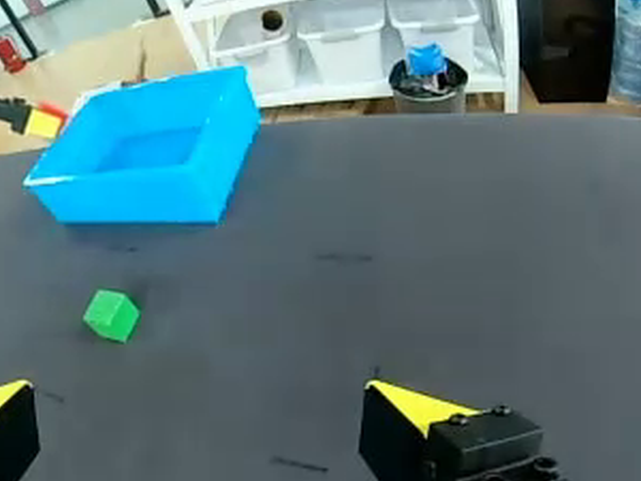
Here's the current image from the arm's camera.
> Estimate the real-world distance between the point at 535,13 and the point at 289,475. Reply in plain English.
It's about 164.5 cm.
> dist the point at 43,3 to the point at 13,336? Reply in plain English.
Approximately 409.3 cm.
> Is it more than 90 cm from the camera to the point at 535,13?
yes
